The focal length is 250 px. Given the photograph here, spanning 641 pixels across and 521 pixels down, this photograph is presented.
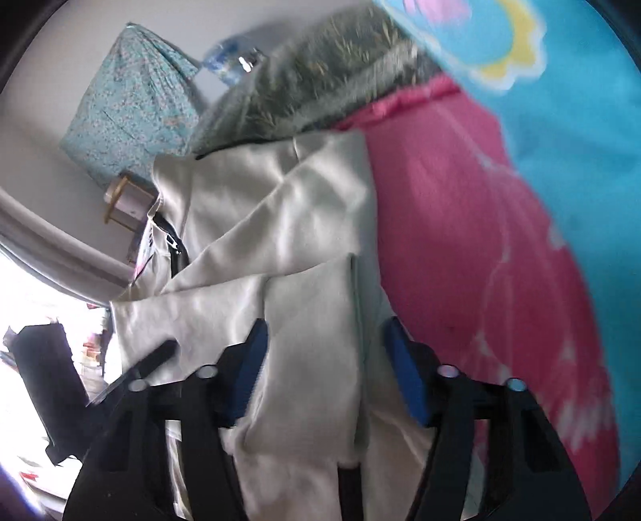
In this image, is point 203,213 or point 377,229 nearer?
point 377,229

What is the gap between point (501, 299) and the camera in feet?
0.378

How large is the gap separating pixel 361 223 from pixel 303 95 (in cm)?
20.6

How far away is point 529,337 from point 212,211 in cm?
29.7

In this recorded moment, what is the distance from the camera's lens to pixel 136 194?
1.538 meters

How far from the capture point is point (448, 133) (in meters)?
0.173

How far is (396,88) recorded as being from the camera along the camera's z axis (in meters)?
0.215

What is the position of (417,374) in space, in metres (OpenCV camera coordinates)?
(0.031, 0.038, 0.075)

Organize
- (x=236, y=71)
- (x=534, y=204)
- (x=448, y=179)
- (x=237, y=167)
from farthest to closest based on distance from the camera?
(x=236, y=71)
(x=237, y=167)
(x=448, y=179)
(x=534, y=204)

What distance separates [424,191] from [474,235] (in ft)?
0.172

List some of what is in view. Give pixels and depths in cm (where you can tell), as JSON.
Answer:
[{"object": "folded beige sleeve", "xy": [316, 360]}, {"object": "hanging floral cloth", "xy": [128, 103]}, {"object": "pink sheet", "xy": [461, 240], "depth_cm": 14.1}]

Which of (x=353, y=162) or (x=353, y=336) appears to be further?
(x=353, y=162)

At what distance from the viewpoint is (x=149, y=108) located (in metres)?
1.153

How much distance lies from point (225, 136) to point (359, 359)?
0.327m

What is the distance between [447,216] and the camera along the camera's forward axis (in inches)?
6.00

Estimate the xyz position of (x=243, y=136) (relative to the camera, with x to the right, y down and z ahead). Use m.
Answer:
(-0.109, -0.163, 0.276)

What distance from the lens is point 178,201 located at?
0.250 metres

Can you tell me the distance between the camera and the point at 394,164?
0.192 metres
